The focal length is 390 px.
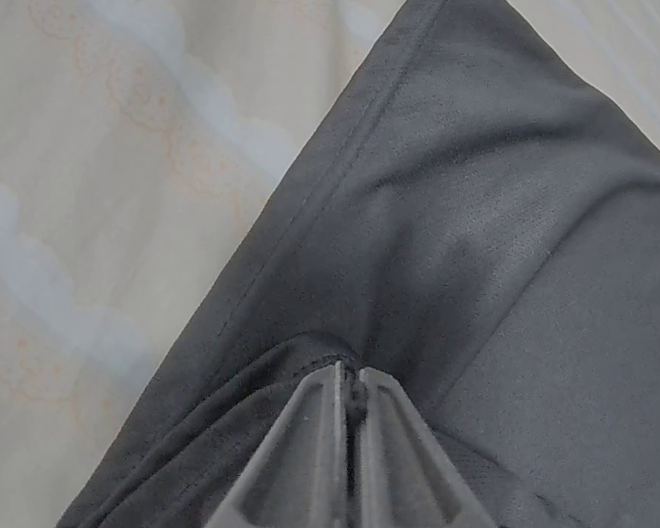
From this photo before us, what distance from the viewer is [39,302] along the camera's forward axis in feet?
0.32

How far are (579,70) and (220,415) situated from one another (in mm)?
252

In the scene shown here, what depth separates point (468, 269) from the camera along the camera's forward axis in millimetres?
134

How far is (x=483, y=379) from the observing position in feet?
0.45

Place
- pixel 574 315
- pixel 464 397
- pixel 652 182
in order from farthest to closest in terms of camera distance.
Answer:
pixel 652 182 > pixel 574 315 > pixel 464 397

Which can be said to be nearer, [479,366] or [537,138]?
[479,366]

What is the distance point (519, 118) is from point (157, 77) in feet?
0.48

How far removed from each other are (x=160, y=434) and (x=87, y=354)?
30 millimetres

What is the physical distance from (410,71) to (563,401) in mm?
151

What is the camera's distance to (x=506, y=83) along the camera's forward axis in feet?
0.49

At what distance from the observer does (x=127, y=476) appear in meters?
0.10

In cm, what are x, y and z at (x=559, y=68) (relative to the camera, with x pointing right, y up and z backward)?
(12.2, 9.9, -16.7)

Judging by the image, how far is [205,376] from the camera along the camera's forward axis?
0.349ft

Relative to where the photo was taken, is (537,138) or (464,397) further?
(537,138)

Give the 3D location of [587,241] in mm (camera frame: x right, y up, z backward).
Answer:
(122, 6, -164)

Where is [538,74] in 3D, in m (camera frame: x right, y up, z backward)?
(0.104, 0.090, -0.160)

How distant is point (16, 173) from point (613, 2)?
0.41m

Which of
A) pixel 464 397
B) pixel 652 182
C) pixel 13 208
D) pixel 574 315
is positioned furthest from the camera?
pixel 652 182

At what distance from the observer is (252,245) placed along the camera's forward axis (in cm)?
11.7

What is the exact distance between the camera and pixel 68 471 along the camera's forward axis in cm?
9.6

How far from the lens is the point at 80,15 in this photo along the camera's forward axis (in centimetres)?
10.3

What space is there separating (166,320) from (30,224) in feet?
0.16

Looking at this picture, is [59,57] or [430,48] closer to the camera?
[59,57]
